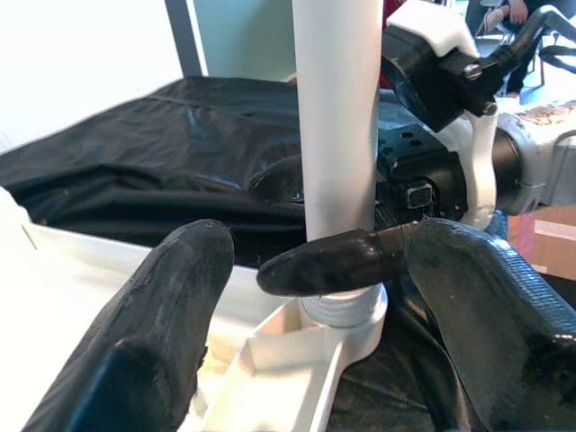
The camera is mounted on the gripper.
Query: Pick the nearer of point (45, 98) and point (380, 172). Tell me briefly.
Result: That's point (380, 172).
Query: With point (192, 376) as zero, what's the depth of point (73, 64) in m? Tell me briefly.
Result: It's 0.548 metres deeper.
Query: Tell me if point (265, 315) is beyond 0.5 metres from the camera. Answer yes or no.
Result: No
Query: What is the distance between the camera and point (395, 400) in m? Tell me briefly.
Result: Depth: 0.194 metres.
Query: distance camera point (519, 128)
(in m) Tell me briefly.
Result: Roughly 0.181 metres from the viewpoint.
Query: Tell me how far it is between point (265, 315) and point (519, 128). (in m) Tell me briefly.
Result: It's about 0.172 metres.
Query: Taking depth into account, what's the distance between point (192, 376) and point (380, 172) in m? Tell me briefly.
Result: ~0.141 metres
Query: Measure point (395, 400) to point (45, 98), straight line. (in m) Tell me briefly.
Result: They're about 0.668 metres apart.
